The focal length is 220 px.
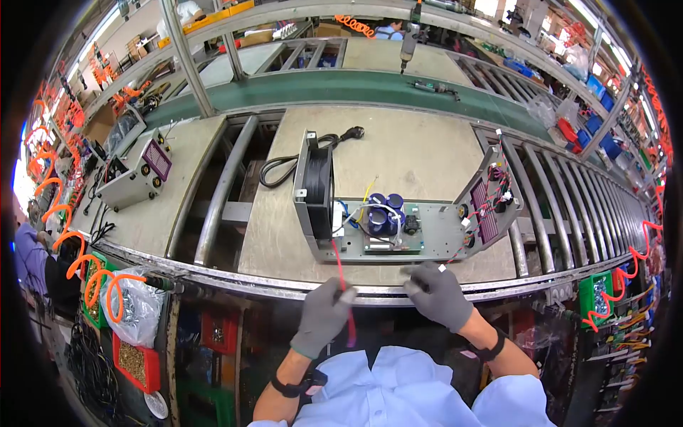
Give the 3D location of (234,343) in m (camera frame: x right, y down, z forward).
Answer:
(-0.442, 0.492, 0.668)

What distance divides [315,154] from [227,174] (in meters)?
0.427

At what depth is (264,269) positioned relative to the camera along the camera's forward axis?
456mm

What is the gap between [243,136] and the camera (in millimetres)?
679

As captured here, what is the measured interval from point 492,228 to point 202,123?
3.502ft

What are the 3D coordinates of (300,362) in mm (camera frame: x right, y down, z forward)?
(-78, 237, 296)

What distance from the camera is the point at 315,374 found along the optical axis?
1.082 ft

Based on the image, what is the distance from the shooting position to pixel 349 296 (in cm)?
36.2

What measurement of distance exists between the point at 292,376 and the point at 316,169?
13.63 inches

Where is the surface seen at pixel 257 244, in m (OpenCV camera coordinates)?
(-0.213, 0.062, 0.484)

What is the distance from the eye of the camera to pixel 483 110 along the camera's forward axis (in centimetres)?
76.8

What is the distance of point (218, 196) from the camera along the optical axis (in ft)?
1.859

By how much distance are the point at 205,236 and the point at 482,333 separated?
674 mm

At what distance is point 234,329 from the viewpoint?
2.246 feet

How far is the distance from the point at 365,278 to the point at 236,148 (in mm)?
587

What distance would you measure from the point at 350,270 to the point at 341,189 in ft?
0.672

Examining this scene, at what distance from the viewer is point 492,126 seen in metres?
0.739

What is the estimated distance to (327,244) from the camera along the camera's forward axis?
465mm
